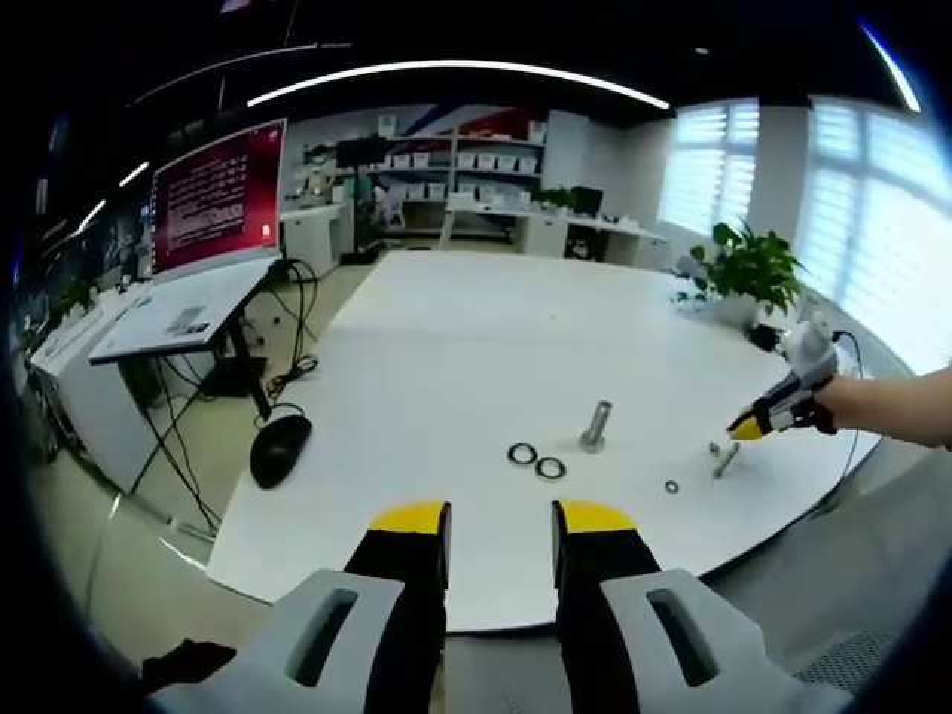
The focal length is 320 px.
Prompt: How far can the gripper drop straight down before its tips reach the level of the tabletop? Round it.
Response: 7 inches

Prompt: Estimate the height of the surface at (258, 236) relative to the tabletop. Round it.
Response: 9 inches

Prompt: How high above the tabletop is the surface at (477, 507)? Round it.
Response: 0 inches

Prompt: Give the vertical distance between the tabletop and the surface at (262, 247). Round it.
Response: 8 inches

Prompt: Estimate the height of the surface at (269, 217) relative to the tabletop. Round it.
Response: 10 inches

